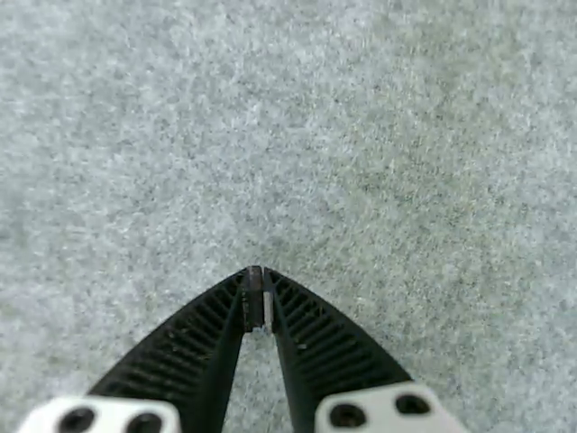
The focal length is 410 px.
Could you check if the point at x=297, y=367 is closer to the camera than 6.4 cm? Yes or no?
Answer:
no
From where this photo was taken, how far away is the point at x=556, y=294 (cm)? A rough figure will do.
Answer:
approx. 15 cm
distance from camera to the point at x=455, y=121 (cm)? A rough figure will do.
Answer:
approx. 14 cm
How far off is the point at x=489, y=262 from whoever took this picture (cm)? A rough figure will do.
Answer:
approx. 15 cm
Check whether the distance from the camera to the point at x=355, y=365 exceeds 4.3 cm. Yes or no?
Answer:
yes
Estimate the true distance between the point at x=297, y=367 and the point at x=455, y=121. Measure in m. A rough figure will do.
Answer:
approx. 0.10 m
